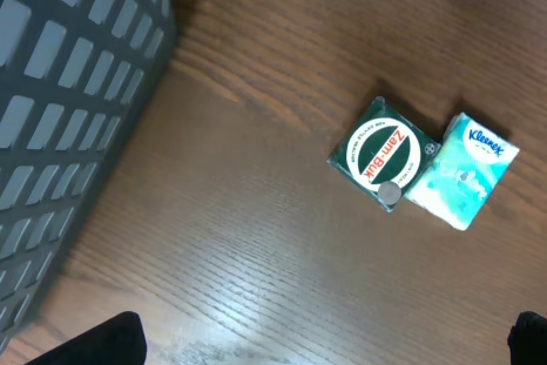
the green tin located at x=384, y=154 offset from the fingertips along pointing direction = 20.0 cm
the green tin located at x=384, y=154 horizontal side vs hand = right
left or right from the jaws to the teal tissue pack located at x=452, y=189 = right
remaining stroke from fingertips to the teal tissue pack located at x=452, y=189 = 18.5 cm
